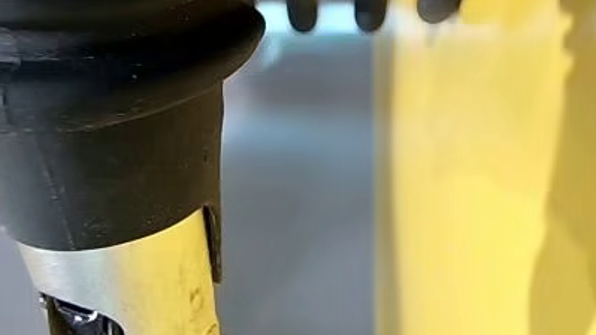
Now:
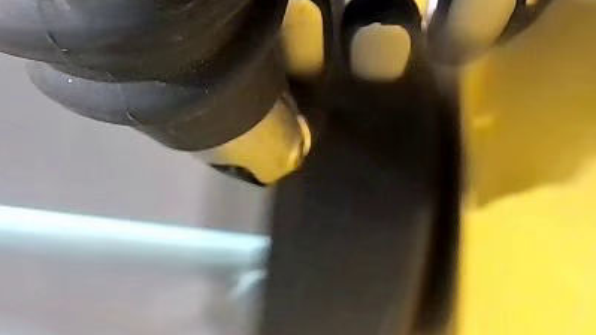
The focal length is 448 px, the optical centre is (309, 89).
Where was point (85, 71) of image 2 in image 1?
on the gripper
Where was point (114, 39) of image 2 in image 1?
on the gripper
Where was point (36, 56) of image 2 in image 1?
on the gripper
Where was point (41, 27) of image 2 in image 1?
on the gripper
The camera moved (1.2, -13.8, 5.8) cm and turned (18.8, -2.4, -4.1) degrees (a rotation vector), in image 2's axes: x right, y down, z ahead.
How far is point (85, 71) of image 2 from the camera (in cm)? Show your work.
Same point in image 1: it moves with the camera, so can't triangulate
Depth by eye ~ 7.3 cm
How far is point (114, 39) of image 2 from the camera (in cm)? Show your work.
Same point in image 1: it moves with the camera, so can't triangulate
Depth by eye ~ 6.4 cm
